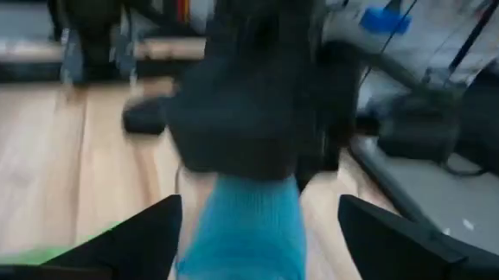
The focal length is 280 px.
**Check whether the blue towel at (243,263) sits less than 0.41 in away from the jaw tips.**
No

